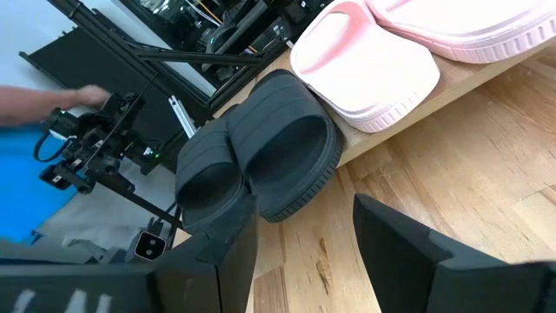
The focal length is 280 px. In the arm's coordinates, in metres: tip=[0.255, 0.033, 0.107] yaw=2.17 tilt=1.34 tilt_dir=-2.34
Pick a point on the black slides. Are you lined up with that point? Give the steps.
Black slides: at (278, 156)
Where the gripper would land if it went straight down: below the image
Gap right in the image ≈ -0.056 m
Gap up in the image ≈ 0.118 m
Image right, in the arm's axes = (cos(yaw), sin(yaw)) = (cos(2.17), sin(2.17)) = (-0.564, 0.826)
Image up, in the arm's axes = (-sin(yaw), cos(yaw)) = (-0.826, -0.564)
Move = gap right × image right + gap up × image up = -0.056 × (-0.564, 0.826) + 0.118 × (-0.826, -0.564) = (-0.066, -0.113) m
New position = tip + move = (0.255, 0.033) + (-0.066, -0.113) = (0.189, -0.080) m
Distance to move = √((-0.066)² + (-0.113)²) = 0.131 m
Lined up (within 0.02 m)? 0.131 ≥ 0.02, so no
